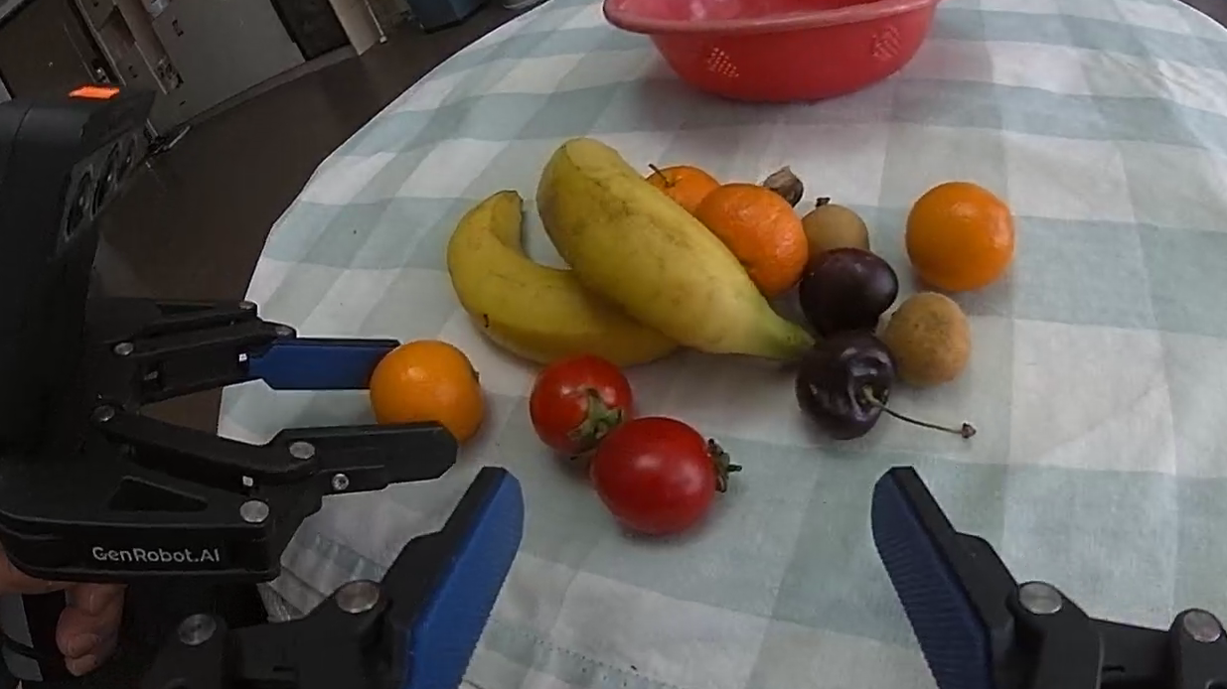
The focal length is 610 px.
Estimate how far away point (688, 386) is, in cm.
19.3
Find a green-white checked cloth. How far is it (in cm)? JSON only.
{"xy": [1190, 384], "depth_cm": 14.3}
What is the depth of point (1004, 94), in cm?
25.9
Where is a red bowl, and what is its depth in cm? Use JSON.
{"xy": [821, 21], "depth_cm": 21.7}
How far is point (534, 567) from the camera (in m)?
0.16
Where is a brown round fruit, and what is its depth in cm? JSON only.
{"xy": [926, 335], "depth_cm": 16.0}
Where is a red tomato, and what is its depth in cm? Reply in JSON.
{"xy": [578, 398], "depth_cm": 16.7}
